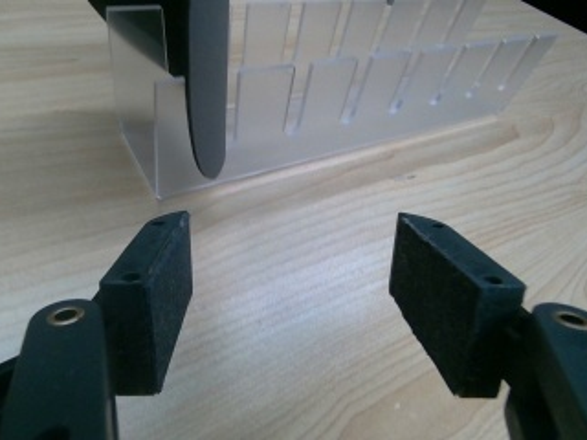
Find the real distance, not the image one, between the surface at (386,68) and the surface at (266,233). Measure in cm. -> 10.9 centimeters
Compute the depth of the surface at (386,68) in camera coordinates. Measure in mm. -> 217 millimeters
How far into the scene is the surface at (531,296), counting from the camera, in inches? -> 8.5 inches
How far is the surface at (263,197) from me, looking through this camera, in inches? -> 8.5 inches
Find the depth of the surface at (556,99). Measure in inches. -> 15.5 inches
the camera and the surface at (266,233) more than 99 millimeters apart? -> Yep
